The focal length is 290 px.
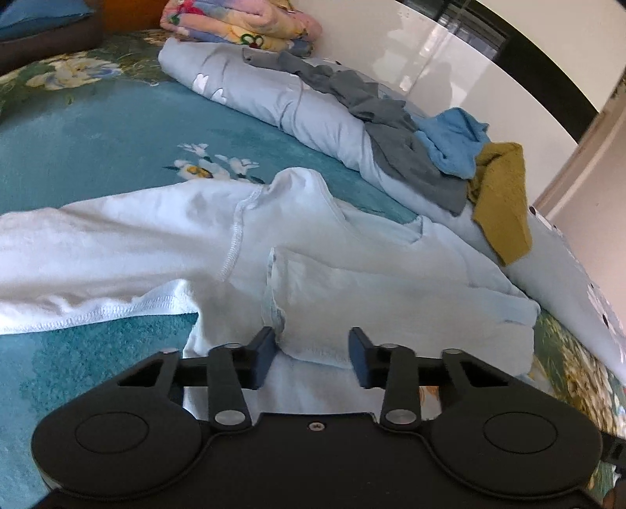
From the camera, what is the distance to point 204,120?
0.335m

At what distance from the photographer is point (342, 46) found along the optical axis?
52.36 inches

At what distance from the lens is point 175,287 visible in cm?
14.8

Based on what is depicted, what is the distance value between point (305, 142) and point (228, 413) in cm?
38.5

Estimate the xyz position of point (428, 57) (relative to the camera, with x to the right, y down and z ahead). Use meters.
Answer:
(0.610, -1.119, 1.242)

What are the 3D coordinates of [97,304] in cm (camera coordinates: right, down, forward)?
(-11.8, 2.4, 12.2)

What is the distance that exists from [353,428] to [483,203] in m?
0.412

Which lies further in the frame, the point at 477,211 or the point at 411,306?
the point at 477,211

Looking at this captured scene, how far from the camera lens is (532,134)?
1.263 metres

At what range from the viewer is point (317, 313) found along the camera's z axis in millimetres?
181

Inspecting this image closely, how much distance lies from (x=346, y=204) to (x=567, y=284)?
50.7 cm

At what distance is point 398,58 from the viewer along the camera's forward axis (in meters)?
1.297

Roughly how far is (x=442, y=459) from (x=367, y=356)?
0.188ft

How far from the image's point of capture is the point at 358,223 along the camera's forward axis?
0.292 metres

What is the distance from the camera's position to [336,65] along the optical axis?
3.507 ft

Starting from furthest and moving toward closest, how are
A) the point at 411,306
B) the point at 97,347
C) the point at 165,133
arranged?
the point at 165,133, the point at 411,306, the point at 97,347

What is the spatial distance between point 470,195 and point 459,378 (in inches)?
15.68

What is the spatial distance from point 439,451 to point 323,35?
1.835 m

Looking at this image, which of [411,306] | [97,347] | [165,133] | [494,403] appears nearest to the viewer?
[494,403]

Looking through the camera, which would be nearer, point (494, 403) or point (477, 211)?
point (494, 403)

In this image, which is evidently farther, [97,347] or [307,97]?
[307,97]

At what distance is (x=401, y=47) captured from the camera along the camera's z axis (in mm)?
1254

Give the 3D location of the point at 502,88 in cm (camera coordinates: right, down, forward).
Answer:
(104.1, -97.0, 119.5)
